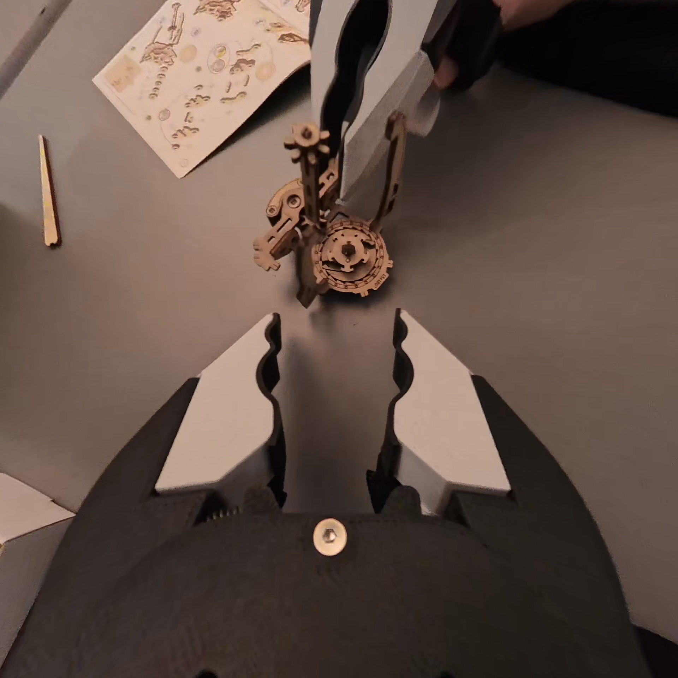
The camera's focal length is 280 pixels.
[request] Would the spot at (33, 304) be more than 30 cm from the camera in this shot? Write 1 for yes and 0 for no.
[reply] 0
[request] Who is nearer to the camera, the spot at (48, 154) or the spot at (614, 155)?
[reply] the spot at (614, 155)
[request] Determine whether the spot at (61, 405) is positioned at a distance of less than 7 cm from the camera. Write 1 for yes and 0 for no.
[reply] 0
[request] Range to the spot at (6, 71)?
[reply] roughly 24.9 cm
[request] I'm trying to tell which is farther from the camera, the spot at (406, 16) or the spot at (591, 255).
[reply] the spot at (591, 255)
